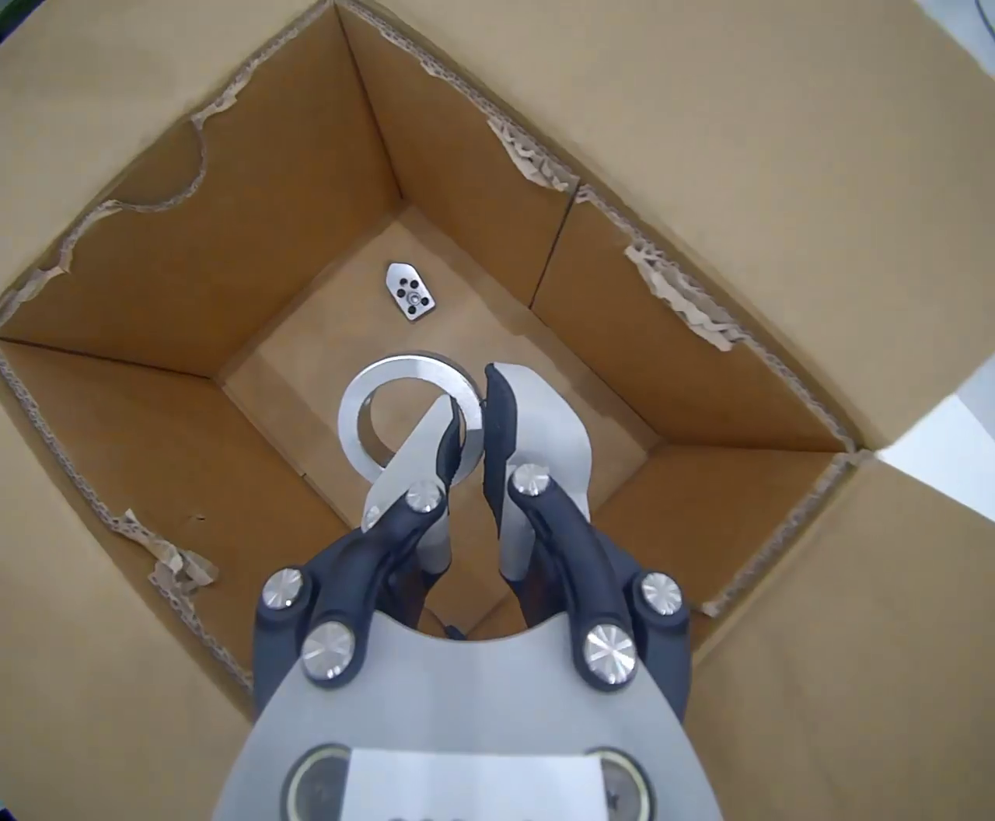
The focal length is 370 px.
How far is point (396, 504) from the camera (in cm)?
8.4
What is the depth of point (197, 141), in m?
0.163
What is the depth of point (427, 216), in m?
0.298
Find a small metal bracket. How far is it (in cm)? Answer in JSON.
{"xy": [410, 291], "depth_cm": 28.7}
